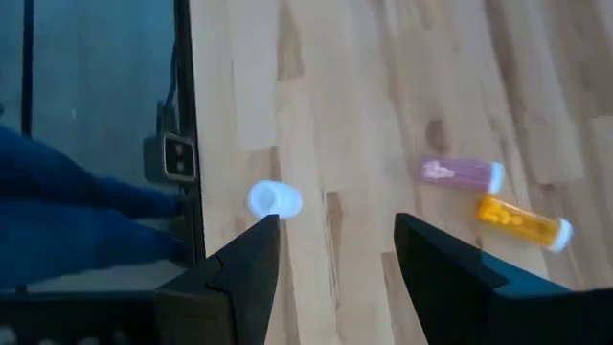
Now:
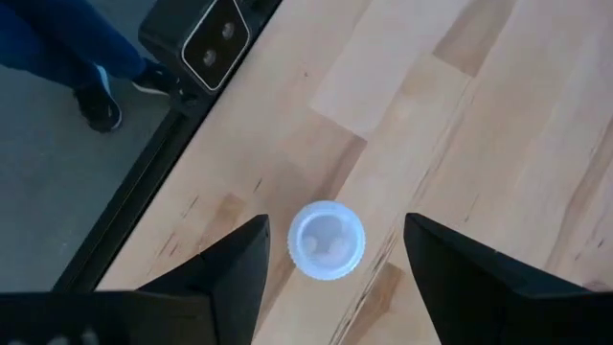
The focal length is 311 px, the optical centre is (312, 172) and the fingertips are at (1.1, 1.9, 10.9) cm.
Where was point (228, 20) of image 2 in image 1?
[176, 144]
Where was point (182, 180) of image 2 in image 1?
[211, 228]
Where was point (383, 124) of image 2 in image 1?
[279, 132]
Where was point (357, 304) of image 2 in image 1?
[326, 222]
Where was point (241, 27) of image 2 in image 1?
[184, 144]
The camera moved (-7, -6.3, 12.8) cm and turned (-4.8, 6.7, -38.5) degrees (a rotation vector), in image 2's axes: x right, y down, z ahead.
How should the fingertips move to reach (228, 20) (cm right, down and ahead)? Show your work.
Match in image 1: (176, 144)
Lens distortion: small
With the camera's turn undone = (176, 144) rotated by (4.8, -6.7, 38.5) degrees = (190, 20)
Shift in x = 190 - 228 = -38 px
Pixels from centre = 190 - 312 = -122 px
Depth = (focal length · move right - pixels from centre · move ahead) / shift = (311 · (-7) - (-122) · 12.8) / (-38) = (-2177 - (-1561.6)) / (-38) = -615.4 / (-38) = 16.2 cm
Right of the camera = (x - centre x) · depth / focal length = (228 - 312) · 16.2 / 311 = -4.4 cm
Down from the camera = (y - centre y) · depth / focal length = (20 - 172) · 16.2 / 311 = -7.9 cm
From the fingertips = (right, down, depth) - fingertips = (-4.4, -7.9, 16.2) - (1.1, 1.9, 10.9) = (-5.5, -9.8, 5.3) cm
Between the fingers? no
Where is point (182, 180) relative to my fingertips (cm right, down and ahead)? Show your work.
Match in image 1: (211, 228)
Lens distortion: small
With the camera's turn undone = (211, 228) rotated by (4.8, -6.7, 38.5) degrees = (167, 115)
Shift in y = 115 - 180 = -65 px
Pixels from centre = 115 - 172 = -57 px
Depth = (focal length · move down - pixels from centre · move ahead) / shift = (311 · (-6.3) - (-57) · 12.8) / (-65) = (-1959.3 - (-729.6)) / (-65) = -1229.7 / (-65) = 18.9 cm
Right of the camera = (x - centre x) · depth / focal length = (182 - 312) · 18.9 / 311 = -7.9 cm
Down from the camera = (y - centre y) · depth / focal length = (180 - 172) · 18.9 / 311 = 0.5 cm
From the fingertips = (right, down, depth) - fingertips = (-7.9, 0.5, 18.9) - (1.1, 1.9, 10.9) = (-9.0, -1.4, 8.0) cm
Between the fingers? no
